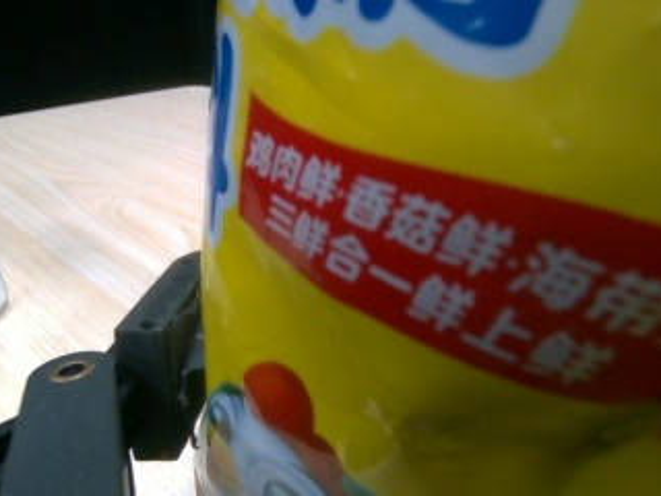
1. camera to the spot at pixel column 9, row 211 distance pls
32.7 cm.
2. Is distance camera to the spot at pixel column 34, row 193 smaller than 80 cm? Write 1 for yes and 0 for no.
1
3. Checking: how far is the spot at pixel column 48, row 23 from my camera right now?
93.0 cm.
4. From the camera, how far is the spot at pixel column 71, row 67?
99.8 cm.
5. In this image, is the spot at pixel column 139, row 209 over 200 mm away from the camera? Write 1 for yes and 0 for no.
1
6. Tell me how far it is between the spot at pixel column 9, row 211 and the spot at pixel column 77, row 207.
5.1 cm.
